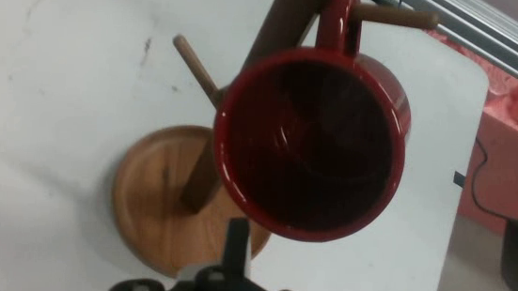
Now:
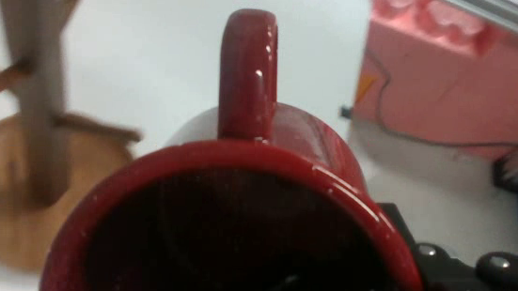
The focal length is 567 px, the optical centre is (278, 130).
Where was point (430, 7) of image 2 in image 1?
out of view
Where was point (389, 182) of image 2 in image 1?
[454, 268]
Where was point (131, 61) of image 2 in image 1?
hidden
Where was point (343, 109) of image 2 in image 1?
[456, 174]
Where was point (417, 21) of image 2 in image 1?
[510, 111]
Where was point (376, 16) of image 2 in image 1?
hidden
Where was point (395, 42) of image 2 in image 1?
[485, 127]
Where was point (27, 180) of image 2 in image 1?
[177, 188]
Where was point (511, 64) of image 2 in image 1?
out of view
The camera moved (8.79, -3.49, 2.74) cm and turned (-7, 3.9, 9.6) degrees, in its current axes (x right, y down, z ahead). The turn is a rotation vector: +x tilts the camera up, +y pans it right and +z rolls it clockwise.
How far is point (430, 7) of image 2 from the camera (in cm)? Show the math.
Same point in image 1: out of view, so can't triangulate
Estimated depth ≈ 113.3 cm
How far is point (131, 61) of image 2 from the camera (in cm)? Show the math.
Same point in image 1: hidden, so can't triangulate
Estimated depth ≈ 57.6 cm
